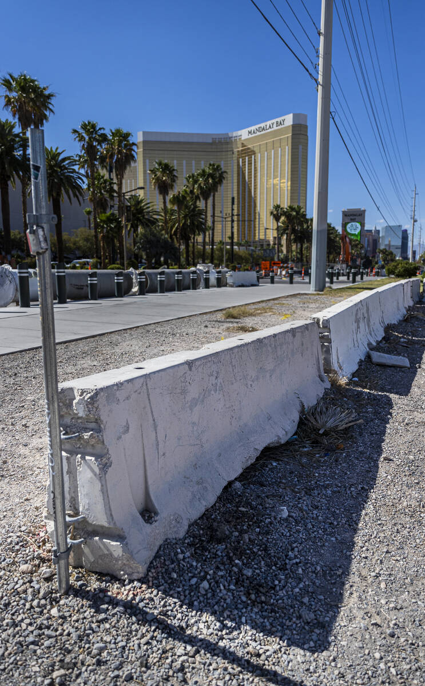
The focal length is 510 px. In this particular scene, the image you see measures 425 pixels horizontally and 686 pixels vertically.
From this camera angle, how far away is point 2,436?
4.63 metres

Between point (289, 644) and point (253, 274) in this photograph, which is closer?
point (289, 644)

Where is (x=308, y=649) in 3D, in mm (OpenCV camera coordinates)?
(439, 1400, 2354)

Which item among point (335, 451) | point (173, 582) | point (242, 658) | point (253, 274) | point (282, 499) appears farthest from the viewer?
point (253, 274)

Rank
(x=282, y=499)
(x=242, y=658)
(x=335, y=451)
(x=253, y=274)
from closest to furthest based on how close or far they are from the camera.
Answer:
(x=242, y=658) < (x=282, y=499) < (x=335, y=451) < (x=253, y=274)

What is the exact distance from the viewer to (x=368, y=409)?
19.9 feet

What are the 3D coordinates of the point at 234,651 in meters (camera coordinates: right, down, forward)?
(0.10, 1.38, 2.30)

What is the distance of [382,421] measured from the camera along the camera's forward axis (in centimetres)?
567

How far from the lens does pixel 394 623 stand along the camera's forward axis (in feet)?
8.32

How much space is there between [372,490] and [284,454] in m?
0.85

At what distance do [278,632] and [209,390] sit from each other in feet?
5.35

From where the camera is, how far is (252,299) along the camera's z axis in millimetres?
20609

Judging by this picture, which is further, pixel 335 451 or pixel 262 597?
pixel 335 451

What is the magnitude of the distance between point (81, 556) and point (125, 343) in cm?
700

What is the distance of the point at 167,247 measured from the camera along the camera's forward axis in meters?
65.8

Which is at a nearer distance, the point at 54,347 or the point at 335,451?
the point at 54,347

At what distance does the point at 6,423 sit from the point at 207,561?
291 centimetres

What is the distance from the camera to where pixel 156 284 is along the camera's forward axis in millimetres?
24469

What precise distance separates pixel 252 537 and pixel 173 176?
6559 centimetres

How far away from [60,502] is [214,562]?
0.95 meters

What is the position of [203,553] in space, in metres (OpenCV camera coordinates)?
(-0.05, 1.20, 2.94)

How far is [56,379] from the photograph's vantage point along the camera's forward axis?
2484 mm

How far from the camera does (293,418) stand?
16.5 feet
